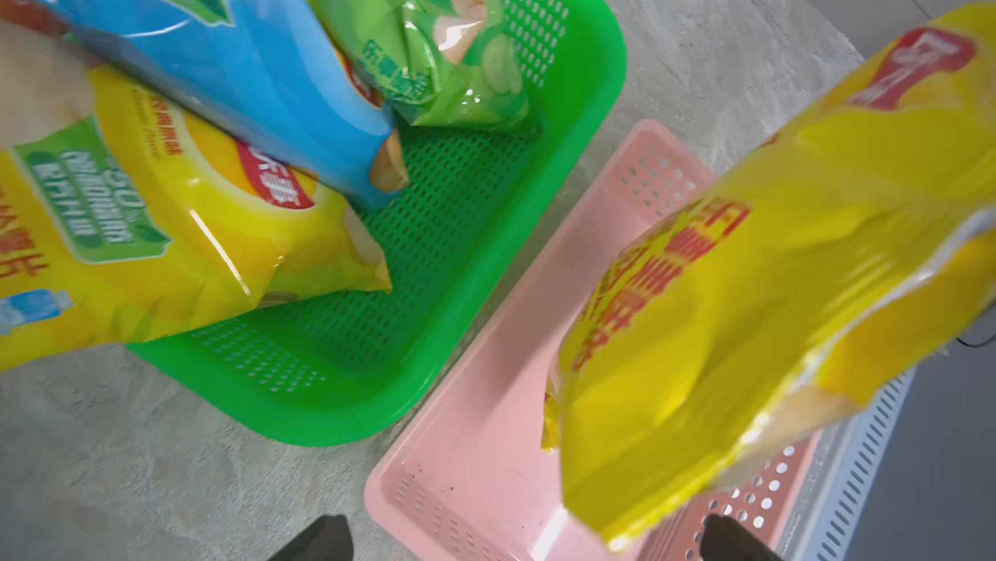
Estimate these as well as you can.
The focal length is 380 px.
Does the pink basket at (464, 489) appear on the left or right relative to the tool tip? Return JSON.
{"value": "left"}
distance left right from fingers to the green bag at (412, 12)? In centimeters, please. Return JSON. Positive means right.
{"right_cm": -6.3}
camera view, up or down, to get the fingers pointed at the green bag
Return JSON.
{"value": "up"}
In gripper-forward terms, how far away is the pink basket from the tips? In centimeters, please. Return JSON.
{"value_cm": 14.5}
